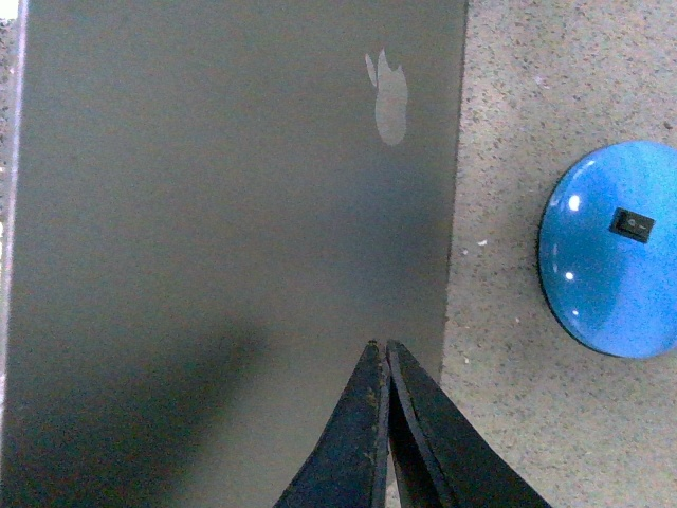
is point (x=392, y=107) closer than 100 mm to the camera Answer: Nope.
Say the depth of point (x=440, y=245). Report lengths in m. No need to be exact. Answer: 0.25 m.
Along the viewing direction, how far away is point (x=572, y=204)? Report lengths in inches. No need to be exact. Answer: 10 in.
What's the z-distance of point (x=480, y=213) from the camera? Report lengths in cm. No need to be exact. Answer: 26 cm.
